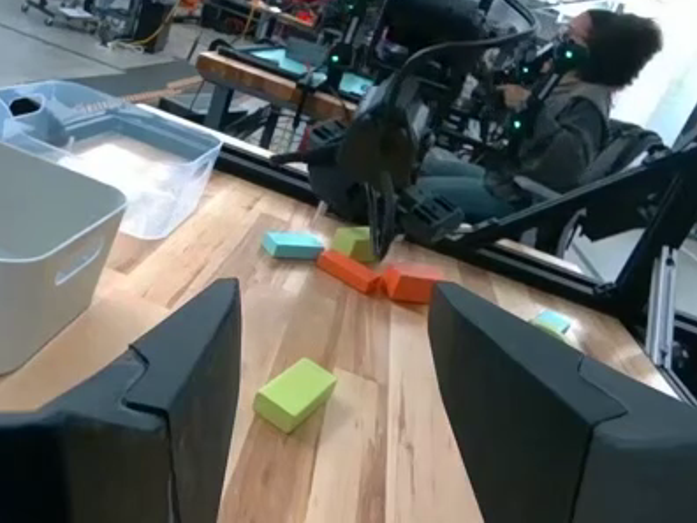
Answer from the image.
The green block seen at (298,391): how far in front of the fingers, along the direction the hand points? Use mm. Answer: ~202 mm.
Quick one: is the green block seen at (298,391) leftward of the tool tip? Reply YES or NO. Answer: YES.
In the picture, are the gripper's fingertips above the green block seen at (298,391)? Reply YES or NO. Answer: YES.
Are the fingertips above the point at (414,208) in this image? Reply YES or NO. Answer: NO.
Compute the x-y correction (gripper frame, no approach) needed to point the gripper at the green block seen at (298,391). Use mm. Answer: 12 mm left; 174 mm down.
